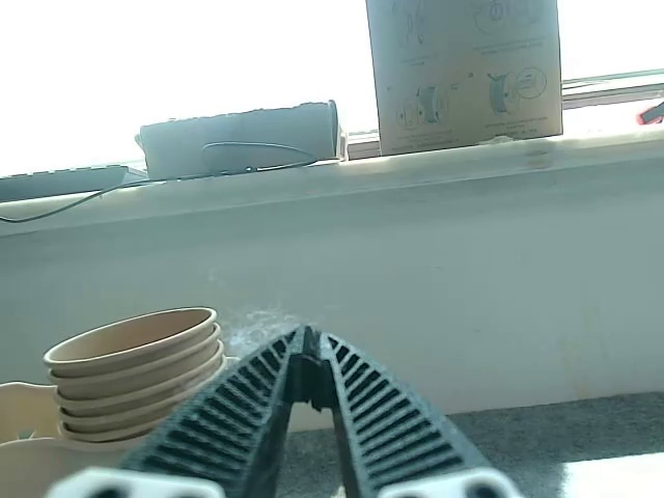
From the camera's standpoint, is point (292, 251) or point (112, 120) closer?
point (292, 251)

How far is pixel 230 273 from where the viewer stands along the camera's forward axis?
1.569 ft

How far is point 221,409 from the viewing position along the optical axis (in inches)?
3.84

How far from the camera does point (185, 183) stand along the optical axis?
452 mm

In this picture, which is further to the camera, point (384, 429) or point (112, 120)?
point (112, 120)

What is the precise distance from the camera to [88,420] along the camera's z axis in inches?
7.33

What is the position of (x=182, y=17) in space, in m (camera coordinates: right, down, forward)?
(-0.268, -0.385, 0.779)

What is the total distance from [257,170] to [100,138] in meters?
0.541

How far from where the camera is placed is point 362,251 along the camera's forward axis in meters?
0.472

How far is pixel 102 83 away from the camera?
0.810 meters

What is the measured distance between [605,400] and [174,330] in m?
0.432

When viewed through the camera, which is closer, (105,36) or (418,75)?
(418,75)

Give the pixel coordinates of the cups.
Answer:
(135,374)

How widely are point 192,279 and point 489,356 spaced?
31.4 cm

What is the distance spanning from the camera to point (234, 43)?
0.798 m

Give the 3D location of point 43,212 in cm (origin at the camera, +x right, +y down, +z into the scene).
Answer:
(-28.9, -3.6, 45.1)

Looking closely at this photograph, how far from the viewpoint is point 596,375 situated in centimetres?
48.0

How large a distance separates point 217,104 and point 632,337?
2.354 ft

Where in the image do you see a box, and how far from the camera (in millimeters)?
[462,72], 469 millimeters
